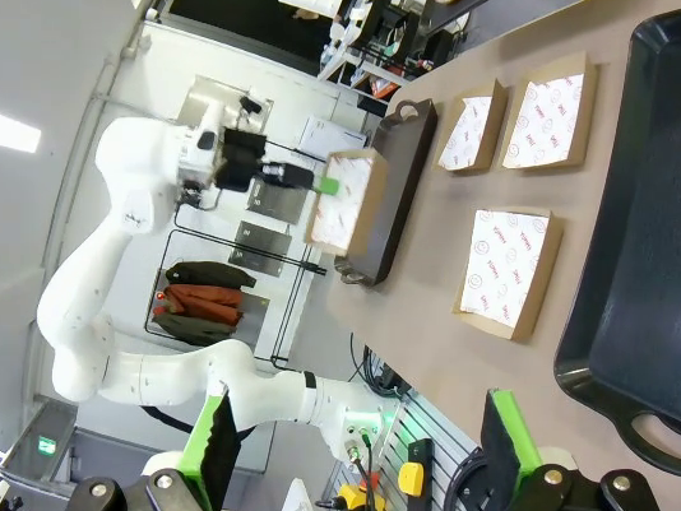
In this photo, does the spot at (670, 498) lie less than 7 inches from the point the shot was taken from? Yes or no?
No.
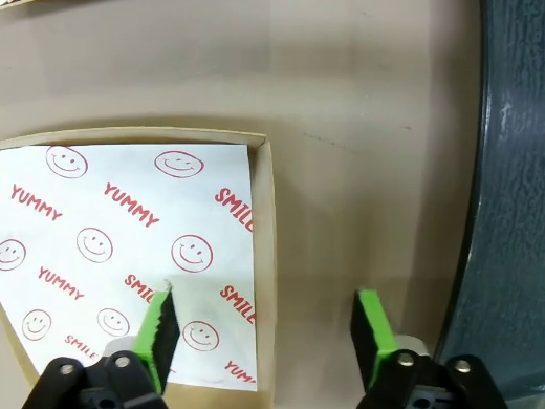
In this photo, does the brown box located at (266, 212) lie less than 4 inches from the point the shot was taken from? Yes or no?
No.
